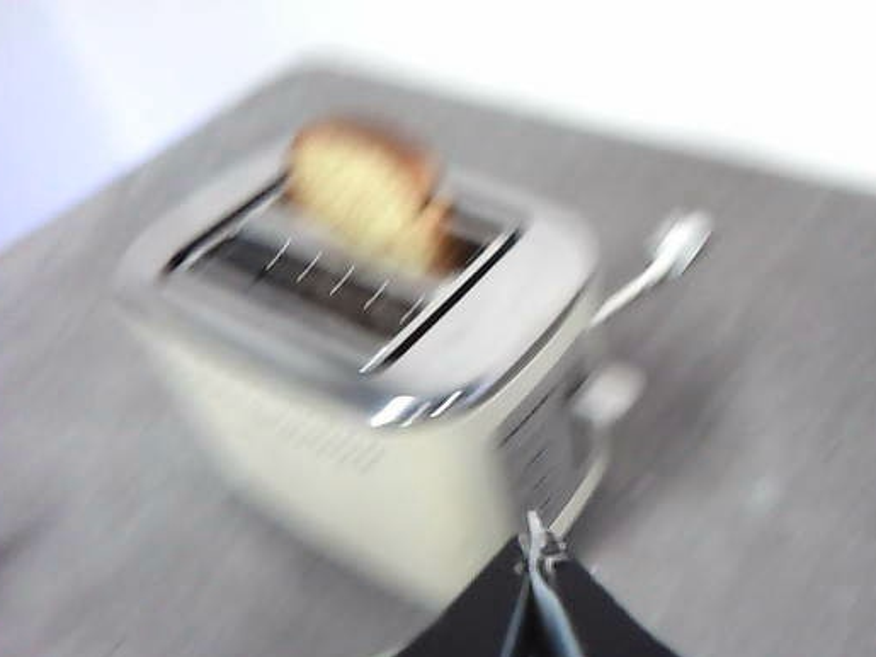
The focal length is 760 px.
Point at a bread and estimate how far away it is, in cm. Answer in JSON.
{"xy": [359, 179], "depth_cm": 39.7}
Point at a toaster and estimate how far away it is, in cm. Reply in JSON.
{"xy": [397, 412], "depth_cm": 32.7}
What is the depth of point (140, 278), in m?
0.414
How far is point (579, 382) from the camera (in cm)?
39.2
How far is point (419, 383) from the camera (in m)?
0.333
